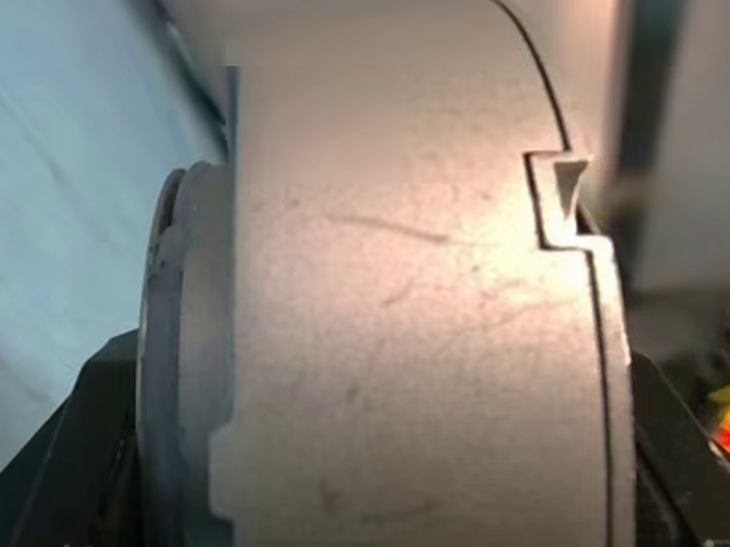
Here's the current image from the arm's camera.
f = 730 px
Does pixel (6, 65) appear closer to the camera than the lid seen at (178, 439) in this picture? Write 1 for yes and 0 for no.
0
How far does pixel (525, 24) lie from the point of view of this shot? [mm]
Approximately 77 mm.
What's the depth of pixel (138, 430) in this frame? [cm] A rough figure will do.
Approximately 7 cm.
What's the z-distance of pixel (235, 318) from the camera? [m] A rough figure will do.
Approximately 0.06 m.
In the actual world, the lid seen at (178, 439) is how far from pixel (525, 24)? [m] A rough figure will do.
Approximately 0.05 m.
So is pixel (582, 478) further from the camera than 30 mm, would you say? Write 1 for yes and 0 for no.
1
